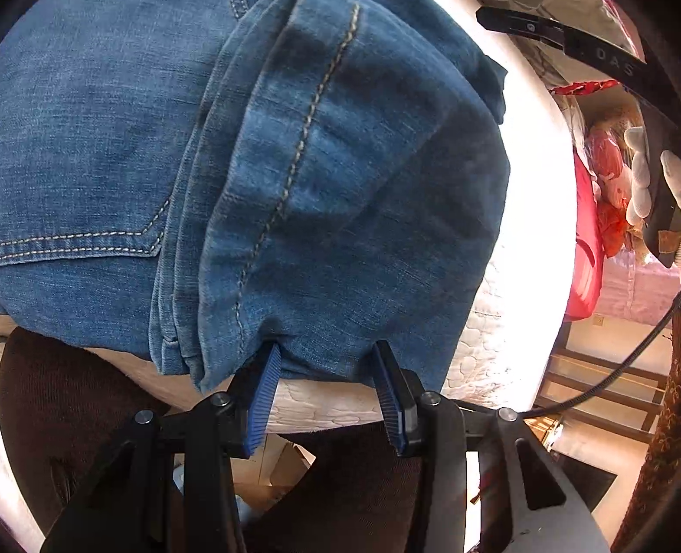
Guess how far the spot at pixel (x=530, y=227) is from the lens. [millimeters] 218mm.
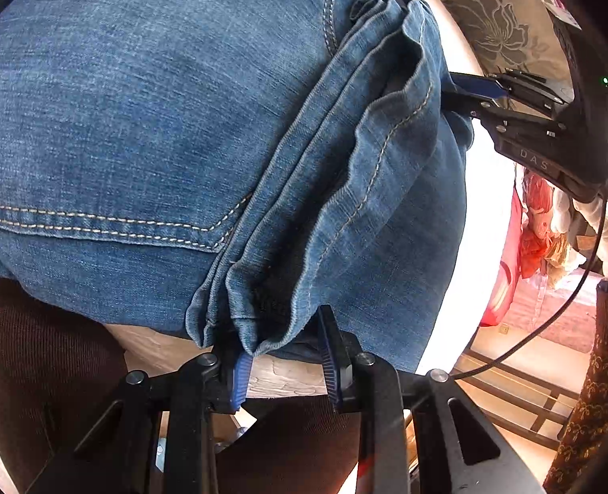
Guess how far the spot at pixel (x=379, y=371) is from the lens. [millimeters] 70mm.
